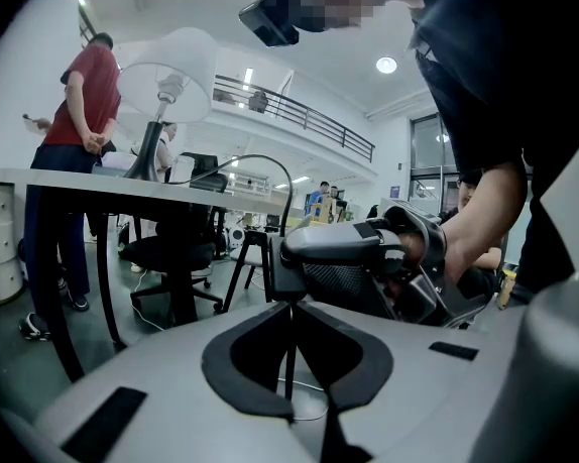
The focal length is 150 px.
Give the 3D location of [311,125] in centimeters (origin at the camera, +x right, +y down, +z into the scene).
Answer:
(55.3, -272.4, 343.0)

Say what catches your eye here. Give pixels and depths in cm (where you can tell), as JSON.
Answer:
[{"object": "white table", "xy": [59, 180]}, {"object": "cord", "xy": [290, 374]}, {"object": "lamp", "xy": [164, 87]}, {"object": "small black in-line switch", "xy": [275, 265], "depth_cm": 10.7}, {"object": "black office chair", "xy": [180, 253], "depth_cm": 57.7}, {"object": "red shirt", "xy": [88, 92]}]

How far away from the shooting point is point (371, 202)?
4.380m

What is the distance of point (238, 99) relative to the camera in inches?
111.90

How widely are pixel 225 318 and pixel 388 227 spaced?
0.156 m

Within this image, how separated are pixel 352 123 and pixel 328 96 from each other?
3.629 feet

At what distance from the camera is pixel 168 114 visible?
0.839ft

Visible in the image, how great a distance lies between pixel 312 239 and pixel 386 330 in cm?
7.3

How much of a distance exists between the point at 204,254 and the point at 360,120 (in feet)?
18.705

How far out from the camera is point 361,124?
13.379 feet

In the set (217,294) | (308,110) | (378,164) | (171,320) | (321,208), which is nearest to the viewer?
(171,320)

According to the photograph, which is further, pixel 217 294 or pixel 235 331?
pixel 217 294

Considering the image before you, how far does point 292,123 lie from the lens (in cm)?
321.8

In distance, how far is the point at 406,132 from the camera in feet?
10.919

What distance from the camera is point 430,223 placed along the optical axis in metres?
0.118

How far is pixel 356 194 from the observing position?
16.055 feet

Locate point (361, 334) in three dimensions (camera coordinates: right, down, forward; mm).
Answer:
(34, 49, 61)
